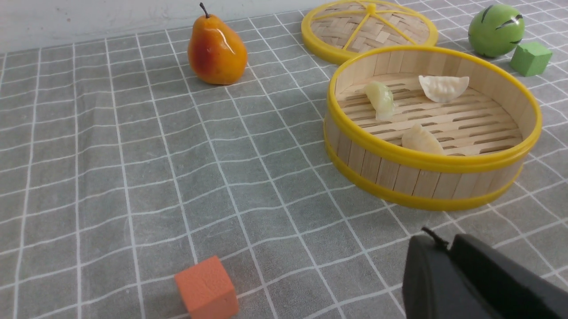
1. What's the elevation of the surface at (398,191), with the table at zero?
0.016 metres.
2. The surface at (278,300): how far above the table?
0.000 metres.
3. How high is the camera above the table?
0.300 metres.
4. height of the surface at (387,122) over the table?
0.028 metres.
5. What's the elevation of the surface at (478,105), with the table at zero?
0.031 metres.
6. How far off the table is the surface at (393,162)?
0.051 metres.
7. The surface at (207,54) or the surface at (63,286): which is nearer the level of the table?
The surface at (63,286).
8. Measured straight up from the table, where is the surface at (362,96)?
0.029 metres.
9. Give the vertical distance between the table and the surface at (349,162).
0.021 metres.
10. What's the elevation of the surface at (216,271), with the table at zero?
0.034 metres.
